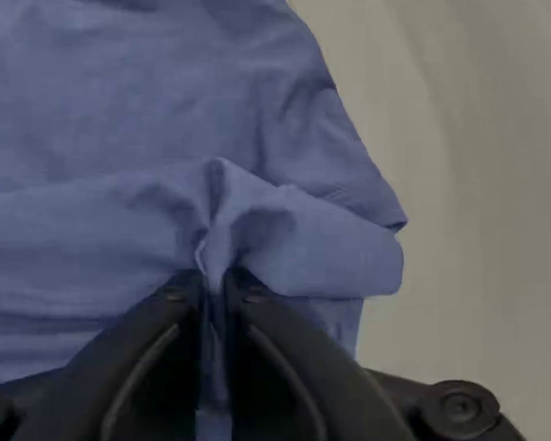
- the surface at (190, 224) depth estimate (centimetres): 9.0
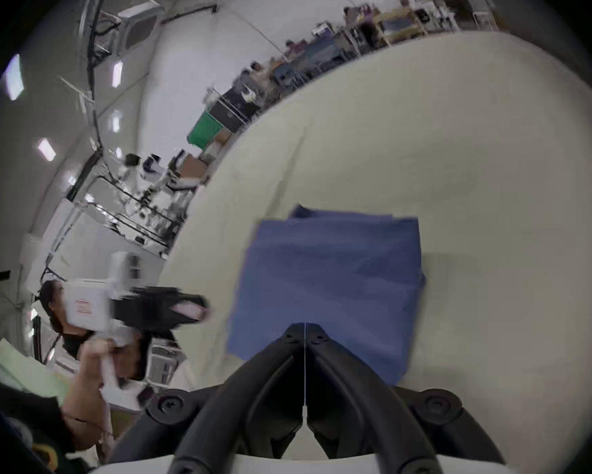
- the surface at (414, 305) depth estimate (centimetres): 13.3
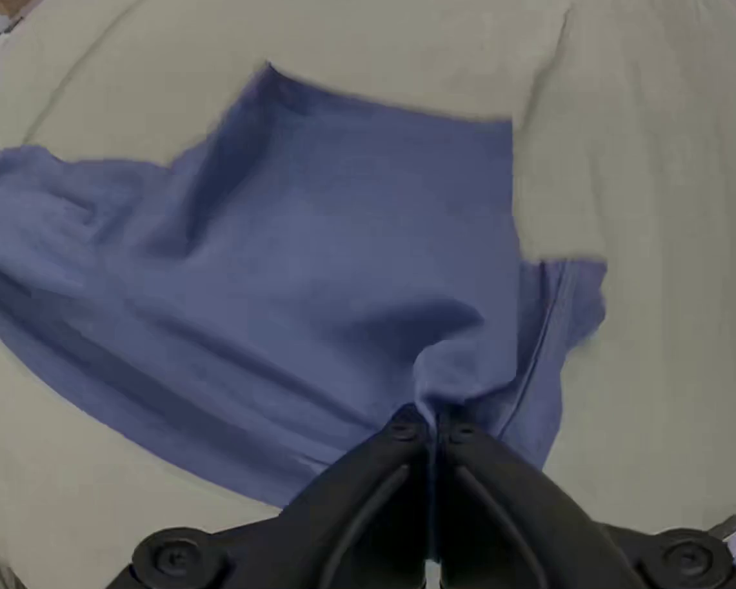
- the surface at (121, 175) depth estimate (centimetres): 25.2
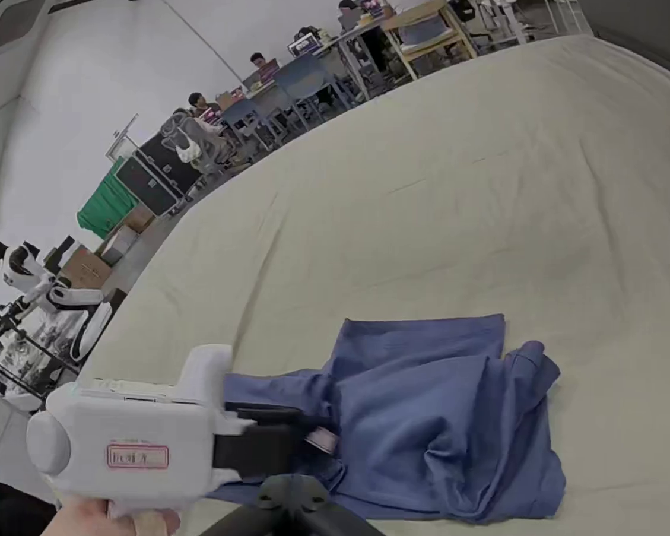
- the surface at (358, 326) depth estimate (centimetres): 37.8
